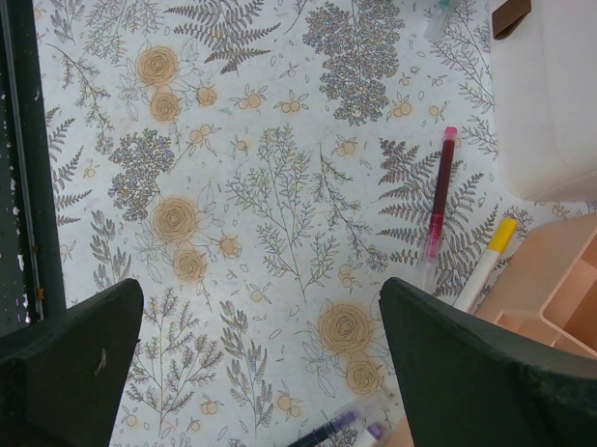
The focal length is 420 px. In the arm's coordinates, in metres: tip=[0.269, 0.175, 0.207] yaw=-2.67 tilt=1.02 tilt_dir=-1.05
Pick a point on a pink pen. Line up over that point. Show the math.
Pink pen: at (428, 265)
Spot straight below the gripper: (285, 293)
Gap right in the image ≈ 0.116 m
Gap up in the image ≈ 0.023 m
Image right, in the arm's axes = (cos(yaw), sin(yaw)) = (cos(-2.67), sin(-2.67)) = (-0.891, -0.454)
Image up, in the arm's axes = (-sin(yaw), cos(yaw)) = (0.454, -0.891)
Move = gap right × image right + gap up × image up = 0.116 × (-0.891, -0.454) + 0.023 × (0.454, -0.891) = (-0.093, -0.073) m
Target = tip + move = (0.269, 0.175) + (-0.093, -0.073) = (0.176, 0.102) m
Length of the move = √((-0.093)² + (-0.073)²) = 0.118 m
Lined up already (within 0.02 m)? 0.118 ≥ 0.02, so no
